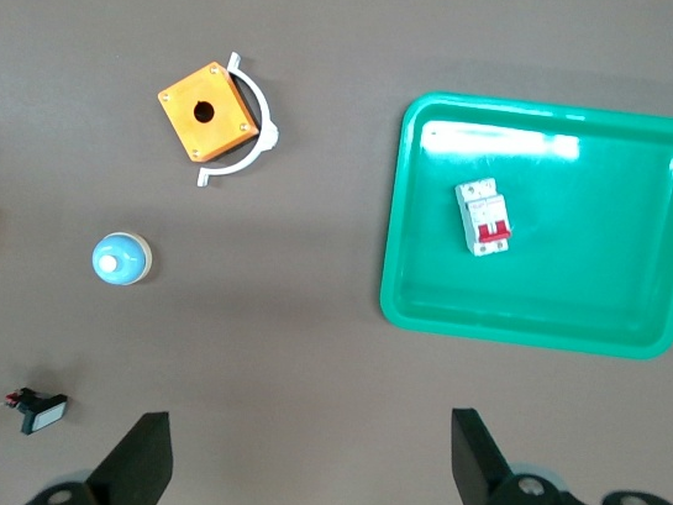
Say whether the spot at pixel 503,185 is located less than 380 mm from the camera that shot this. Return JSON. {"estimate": false}
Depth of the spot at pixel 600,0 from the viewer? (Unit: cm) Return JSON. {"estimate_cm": 49.3}
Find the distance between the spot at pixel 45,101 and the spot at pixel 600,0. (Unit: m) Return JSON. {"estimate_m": 0.630}
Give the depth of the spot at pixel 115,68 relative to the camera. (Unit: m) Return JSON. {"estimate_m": 0.544}
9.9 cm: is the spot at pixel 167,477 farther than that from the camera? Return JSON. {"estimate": true}
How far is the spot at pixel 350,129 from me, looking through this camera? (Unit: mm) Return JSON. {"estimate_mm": 535}
